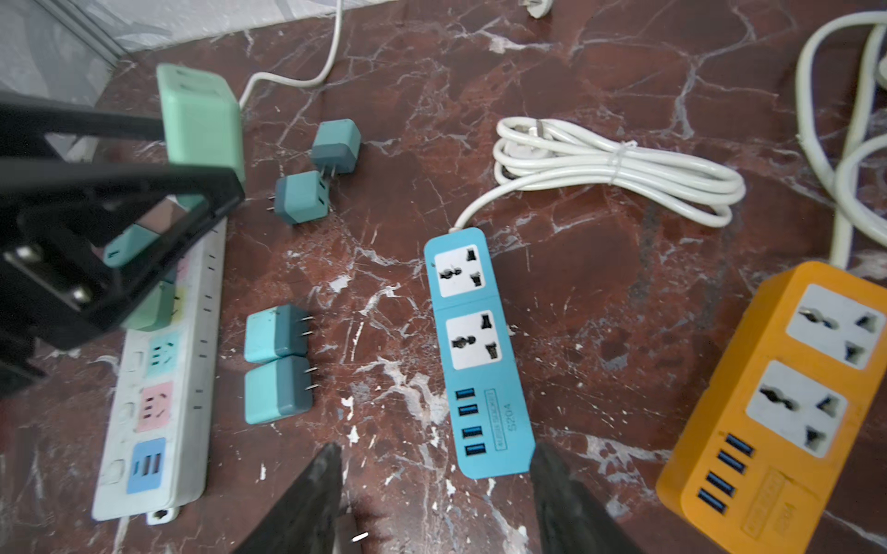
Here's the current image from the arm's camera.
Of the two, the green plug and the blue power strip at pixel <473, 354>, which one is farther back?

blue power strip

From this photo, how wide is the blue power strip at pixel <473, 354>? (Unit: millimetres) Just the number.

48

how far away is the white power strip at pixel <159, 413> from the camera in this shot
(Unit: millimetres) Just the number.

263

